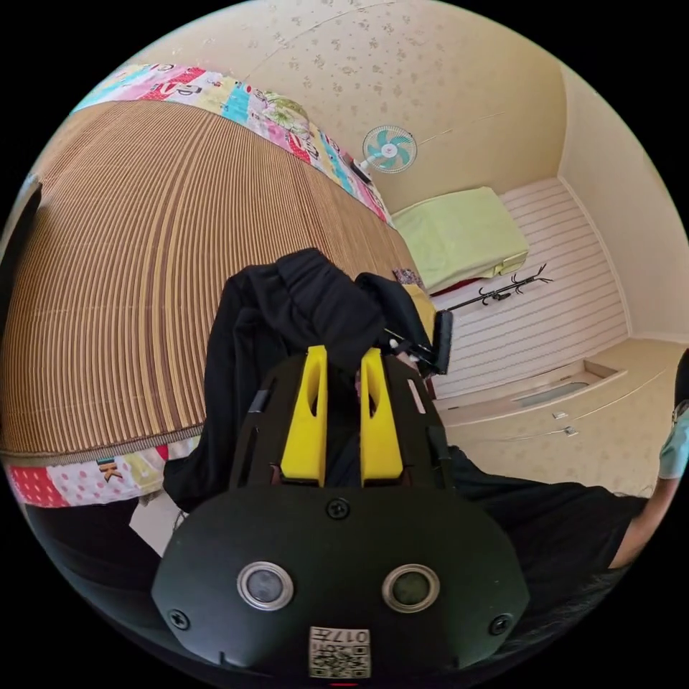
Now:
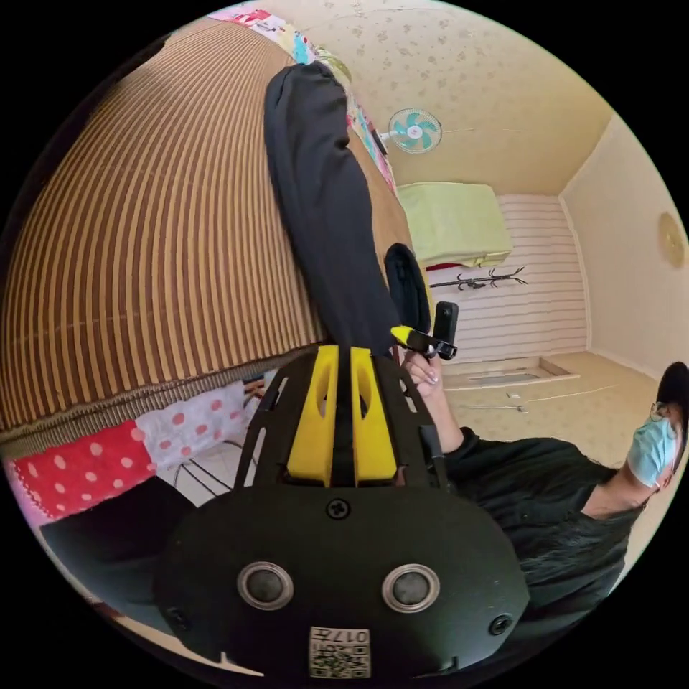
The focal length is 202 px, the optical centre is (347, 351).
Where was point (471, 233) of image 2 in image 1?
[482, 241]
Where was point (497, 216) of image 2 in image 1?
[503, 216]
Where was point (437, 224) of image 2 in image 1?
[445, 241]
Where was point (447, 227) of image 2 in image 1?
[456, 242]
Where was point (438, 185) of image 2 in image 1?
[437, 201]
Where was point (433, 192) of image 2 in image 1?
[434, 209]
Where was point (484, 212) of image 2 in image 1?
[490, 215]
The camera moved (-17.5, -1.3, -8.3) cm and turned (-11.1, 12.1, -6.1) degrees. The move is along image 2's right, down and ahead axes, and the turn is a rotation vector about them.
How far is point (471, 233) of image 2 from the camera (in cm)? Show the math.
Match in image 1: (482, 241)
Lens distortion: too large to triangulate
Depth ≈ 158.0 cm
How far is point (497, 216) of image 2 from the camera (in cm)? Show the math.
Match in image 1: (503, 216)
Lens distortion: too large to triangulate
Depth ≈ 145.1 cm
